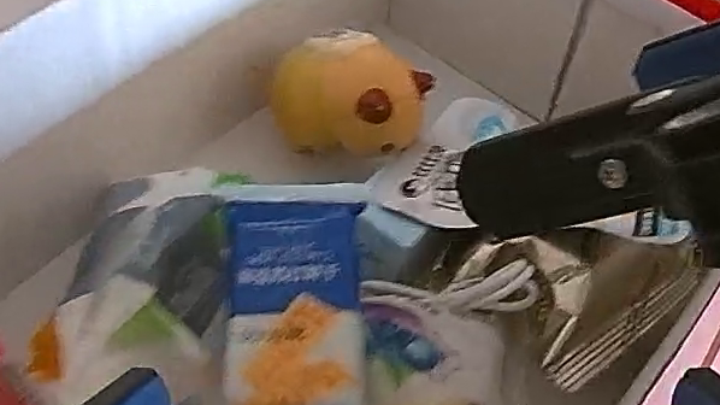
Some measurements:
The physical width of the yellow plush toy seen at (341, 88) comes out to 4.6 cm.
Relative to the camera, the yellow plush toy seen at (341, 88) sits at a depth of 33.8 cm.
